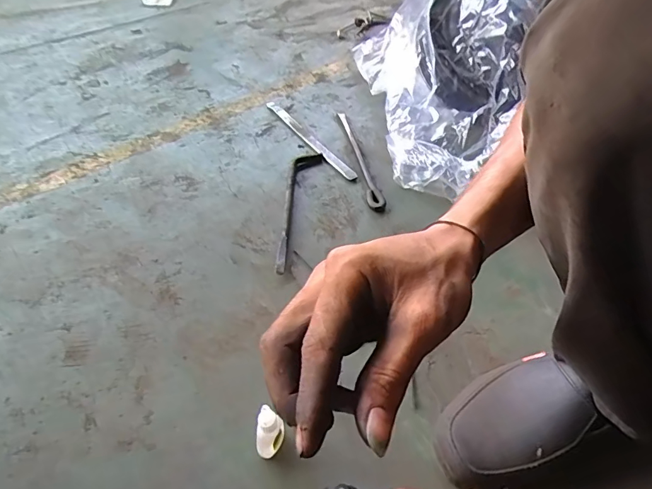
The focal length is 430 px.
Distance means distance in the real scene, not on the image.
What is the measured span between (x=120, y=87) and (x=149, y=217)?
0.421 m

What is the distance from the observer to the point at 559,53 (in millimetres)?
165

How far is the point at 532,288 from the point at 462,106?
363mm

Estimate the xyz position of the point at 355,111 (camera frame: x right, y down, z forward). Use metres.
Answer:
(0.061, -0.277, 0.892)

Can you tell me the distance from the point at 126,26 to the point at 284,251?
0.901 m

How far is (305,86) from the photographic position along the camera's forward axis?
3.079 feet

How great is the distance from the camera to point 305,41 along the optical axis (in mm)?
1118

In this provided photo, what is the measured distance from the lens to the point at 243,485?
404 millimetres

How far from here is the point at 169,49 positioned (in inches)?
40.74

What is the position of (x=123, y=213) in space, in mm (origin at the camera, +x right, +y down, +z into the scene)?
(-303, -46, 642)

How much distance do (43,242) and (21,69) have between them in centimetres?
59.0

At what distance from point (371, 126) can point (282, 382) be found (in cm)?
72.5

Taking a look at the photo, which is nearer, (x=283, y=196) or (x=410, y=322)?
(x=410, y=322)

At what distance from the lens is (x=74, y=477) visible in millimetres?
408

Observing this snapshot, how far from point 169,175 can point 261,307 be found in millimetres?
307

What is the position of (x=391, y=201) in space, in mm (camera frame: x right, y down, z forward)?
(107, -69, 695)

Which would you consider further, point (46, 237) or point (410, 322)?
point (46, 237)

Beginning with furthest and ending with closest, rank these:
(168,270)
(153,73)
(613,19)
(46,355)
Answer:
(153,73)
(168,270)
(46,355)
(613,19)

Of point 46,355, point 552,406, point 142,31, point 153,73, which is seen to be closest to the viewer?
point 552,406

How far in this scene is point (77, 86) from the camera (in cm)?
89.4

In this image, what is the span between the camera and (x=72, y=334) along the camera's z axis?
1.657 ft

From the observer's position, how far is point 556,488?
0.390 metres

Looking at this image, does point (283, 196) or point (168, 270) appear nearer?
point (168, 270)
